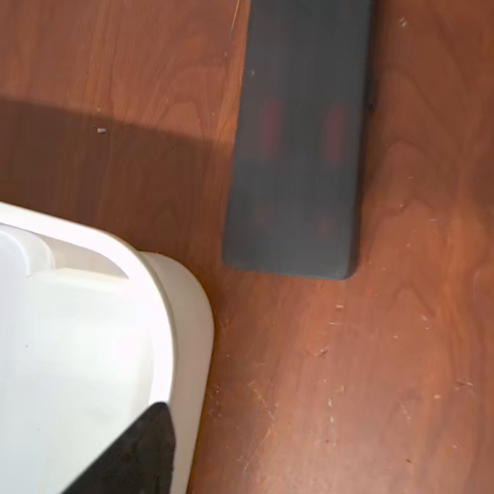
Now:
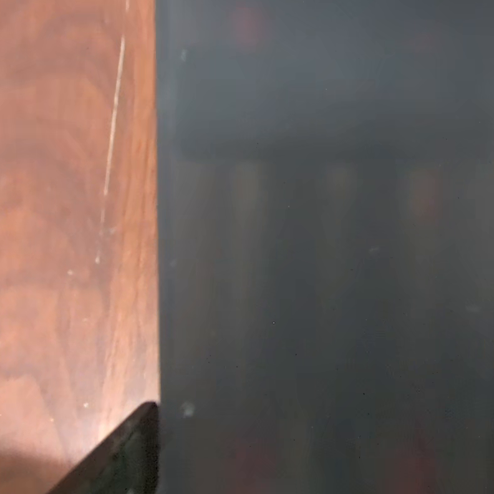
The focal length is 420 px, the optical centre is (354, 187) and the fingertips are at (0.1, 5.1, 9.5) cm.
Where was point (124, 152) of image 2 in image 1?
[240, 12]
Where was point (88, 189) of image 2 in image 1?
[225, 27]
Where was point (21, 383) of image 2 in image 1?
[188, 105]
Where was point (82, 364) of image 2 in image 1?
[214, 97]
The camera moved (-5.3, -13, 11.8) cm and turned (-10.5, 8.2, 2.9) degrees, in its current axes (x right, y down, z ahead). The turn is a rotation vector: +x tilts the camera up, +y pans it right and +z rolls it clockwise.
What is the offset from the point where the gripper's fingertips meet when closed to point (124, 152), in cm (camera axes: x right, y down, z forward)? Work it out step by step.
Match in image 1: (240, 12)
Lens distortion: small, but non-square pixels can throw off triangulation
Estimated depth ≈ 10.2 cm
Right of the camera = (x - centre x) * depth / focal length = (124 - 354) * 10.2 / 420 = -5.6 cm
Down from the camera = (y - centre y) * depth / focal length = (152 - 187) * 10.2 / 420 = -0.8 cm
From the fingertips = (right, down, depth) - fingertips = (-5.6, -0.8, 10.2) - (0.1, 5.1, 9.5) = (-5.7, -5.9, 0.7) cm
Between the fingers? no
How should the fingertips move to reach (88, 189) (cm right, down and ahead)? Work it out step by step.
Match in image 1: (225, 27)
Lens distortion: small, but non-square pixels can throw off triangulation
Estimated depth ≈ 10.3 cm
Right of the camera = (x - centre x) * depth / focal length = (88 - 354) * 10.3 / 420 = -6.5 cm
Down from the camera = (y - centre y) * depth / focal length = (189 - 187) * 10.3 / 420 = 0.0 cm
From the fingertips = (right, down, depth) - fingertips = (-6.5, 0.0, 10.3) - (0.1, 5.1, 9.5) = (-6.6, -5.1, 0.8) cm
Between the fingers? no
